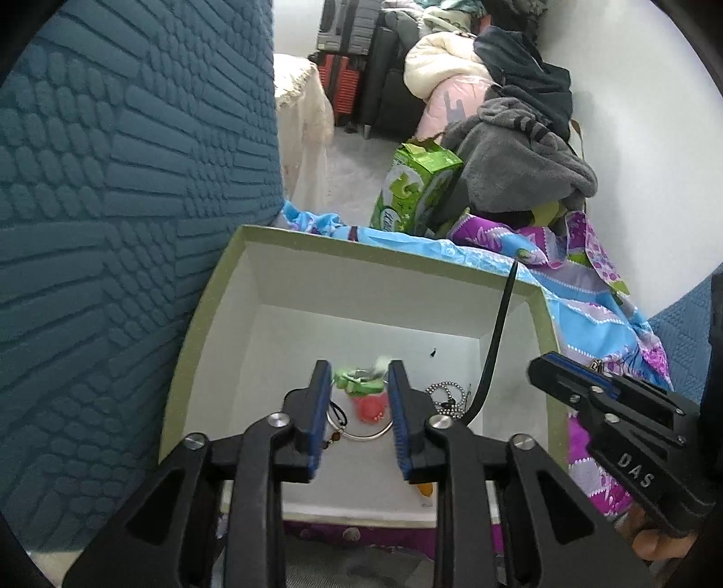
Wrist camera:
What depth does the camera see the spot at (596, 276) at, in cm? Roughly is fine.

Around 47 centimetres

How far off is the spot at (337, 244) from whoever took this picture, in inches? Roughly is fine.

Around 7 inches

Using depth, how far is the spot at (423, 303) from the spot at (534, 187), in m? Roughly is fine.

Around 0.49 metres

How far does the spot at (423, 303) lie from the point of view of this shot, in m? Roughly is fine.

Around 0.23 metres

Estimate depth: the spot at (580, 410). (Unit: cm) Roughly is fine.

Around 10 centimetres

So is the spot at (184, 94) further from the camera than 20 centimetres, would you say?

No

